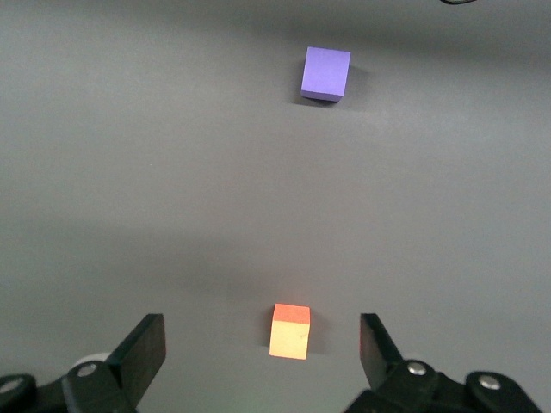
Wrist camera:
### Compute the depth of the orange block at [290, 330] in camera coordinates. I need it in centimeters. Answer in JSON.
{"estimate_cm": 53.4}

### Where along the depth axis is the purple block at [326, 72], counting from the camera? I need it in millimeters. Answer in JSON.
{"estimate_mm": 472}

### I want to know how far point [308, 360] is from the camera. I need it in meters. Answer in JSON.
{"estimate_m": 0.604}

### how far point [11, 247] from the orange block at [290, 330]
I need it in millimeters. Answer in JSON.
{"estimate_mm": 535}

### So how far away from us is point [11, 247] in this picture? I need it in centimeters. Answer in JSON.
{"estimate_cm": 61.3}

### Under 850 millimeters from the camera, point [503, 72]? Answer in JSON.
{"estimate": true}

